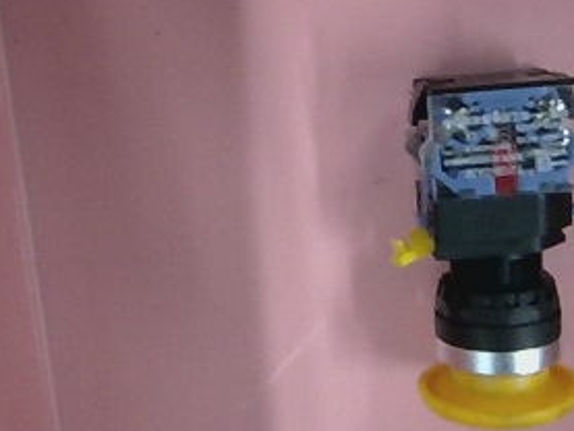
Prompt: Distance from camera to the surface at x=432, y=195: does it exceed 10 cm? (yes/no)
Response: yes

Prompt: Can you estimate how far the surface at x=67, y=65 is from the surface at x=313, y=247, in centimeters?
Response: about 7.4 cm

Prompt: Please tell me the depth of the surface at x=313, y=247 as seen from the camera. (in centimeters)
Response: about 23.9 cm

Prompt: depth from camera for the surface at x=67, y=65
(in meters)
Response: about 0.226 m

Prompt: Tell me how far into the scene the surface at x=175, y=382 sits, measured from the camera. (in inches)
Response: about 9.8 in

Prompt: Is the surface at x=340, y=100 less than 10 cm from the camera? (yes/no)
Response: no

